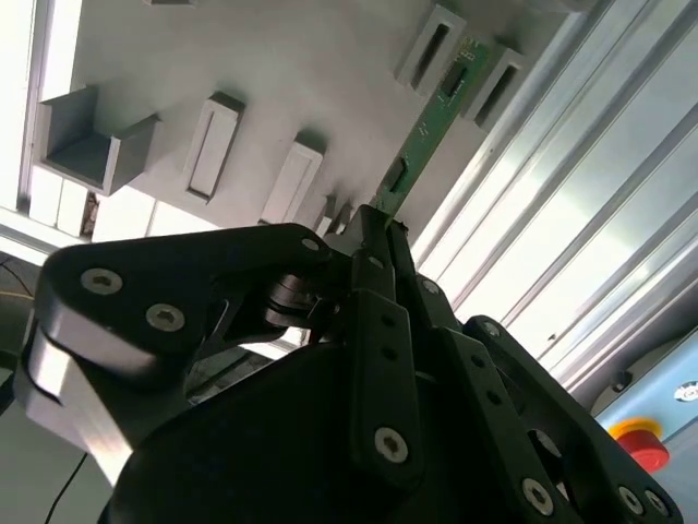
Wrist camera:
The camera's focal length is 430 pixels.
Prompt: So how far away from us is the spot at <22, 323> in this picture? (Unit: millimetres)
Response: 1398

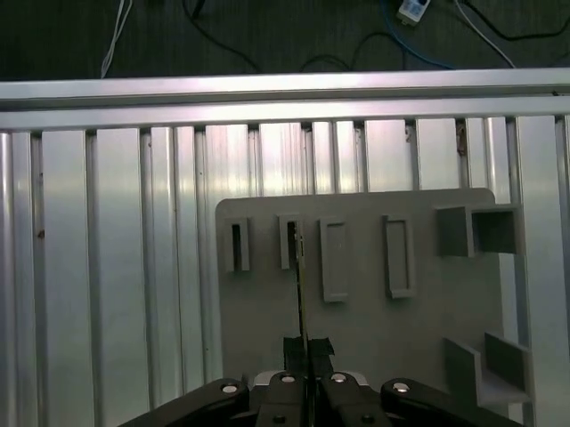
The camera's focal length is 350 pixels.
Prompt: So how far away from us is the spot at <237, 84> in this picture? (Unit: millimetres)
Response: 264

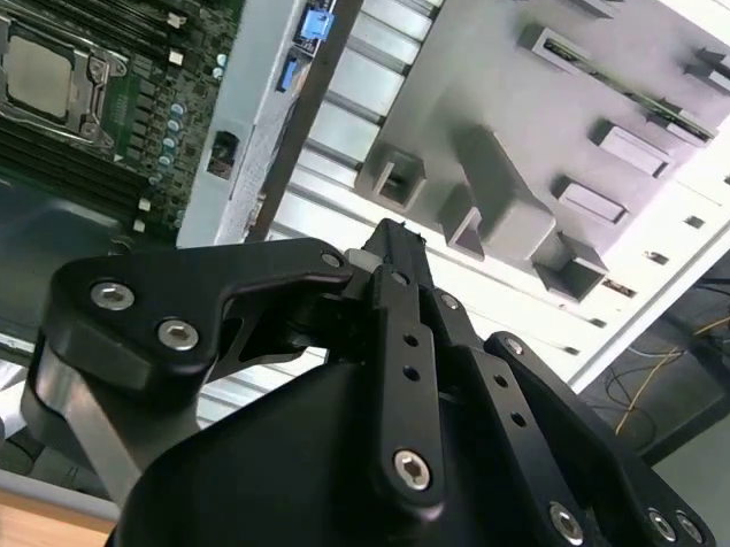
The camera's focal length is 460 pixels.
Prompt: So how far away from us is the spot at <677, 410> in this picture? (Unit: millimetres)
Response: 1624

